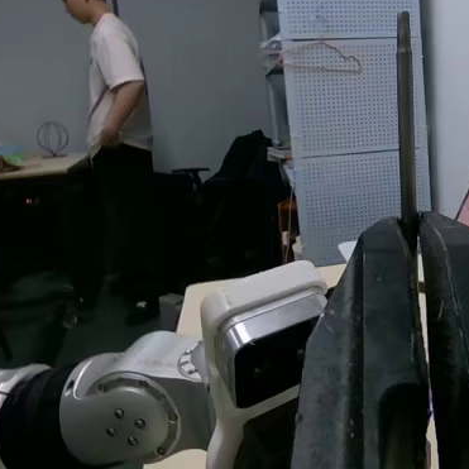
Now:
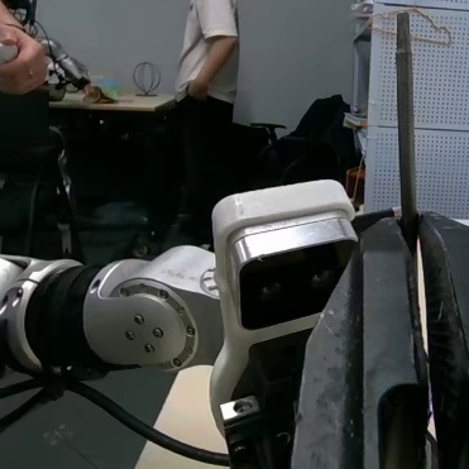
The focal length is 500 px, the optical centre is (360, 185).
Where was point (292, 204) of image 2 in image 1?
moved
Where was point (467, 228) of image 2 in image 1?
on the gripper
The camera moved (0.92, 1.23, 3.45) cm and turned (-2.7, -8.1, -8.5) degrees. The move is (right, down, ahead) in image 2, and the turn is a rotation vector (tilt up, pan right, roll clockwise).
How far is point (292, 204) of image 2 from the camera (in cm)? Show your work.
Same point in image 1: it moved, so can't triangulate
Depth: about 16.1 cm
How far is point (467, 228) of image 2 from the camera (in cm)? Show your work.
Same point in image 1: it moves with the camera, so can't triangulate
Depth: about 8.7 cm
